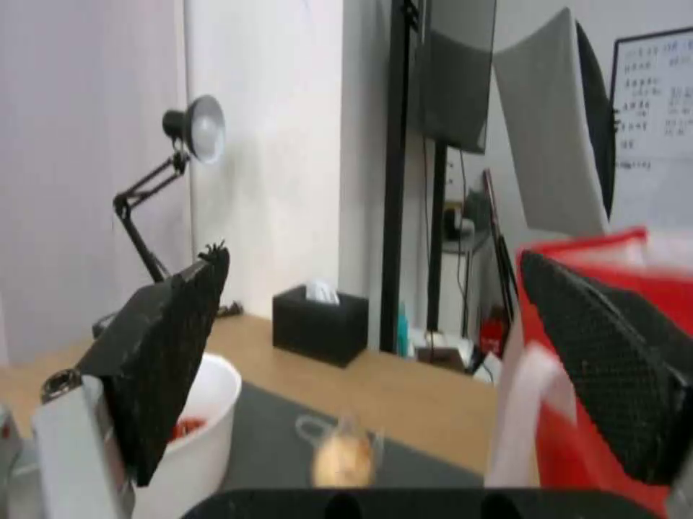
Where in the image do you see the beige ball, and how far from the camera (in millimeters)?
(343, 455), 441 millimeters

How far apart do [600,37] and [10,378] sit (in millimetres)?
3100

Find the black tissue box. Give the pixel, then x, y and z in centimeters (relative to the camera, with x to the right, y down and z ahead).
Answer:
(320, 324), at (-6.4, 10.9, 78.8)

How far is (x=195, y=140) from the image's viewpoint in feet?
2.704

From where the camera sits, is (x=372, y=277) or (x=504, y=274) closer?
(x=372, y=277)

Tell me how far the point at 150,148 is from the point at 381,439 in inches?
41.25

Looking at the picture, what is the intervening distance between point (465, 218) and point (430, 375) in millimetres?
1783

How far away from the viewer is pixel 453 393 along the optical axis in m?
0.697

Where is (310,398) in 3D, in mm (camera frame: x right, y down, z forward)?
(-73, 199, 667)

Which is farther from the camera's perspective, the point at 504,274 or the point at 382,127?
the point at 504,274

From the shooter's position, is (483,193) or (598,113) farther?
(483,193)

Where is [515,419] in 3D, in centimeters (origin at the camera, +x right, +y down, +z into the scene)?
(10.4, 7.5, 21.7)

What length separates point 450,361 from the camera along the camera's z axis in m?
1.070

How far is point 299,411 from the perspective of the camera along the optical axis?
0.629 metres

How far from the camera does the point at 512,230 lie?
2.733m

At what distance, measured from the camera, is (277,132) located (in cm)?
95.1

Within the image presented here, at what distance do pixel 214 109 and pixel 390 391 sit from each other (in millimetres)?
653

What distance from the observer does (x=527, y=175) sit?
5.863ft

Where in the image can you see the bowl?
(199,425)

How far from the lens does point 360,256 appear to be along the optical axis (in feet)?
3.334
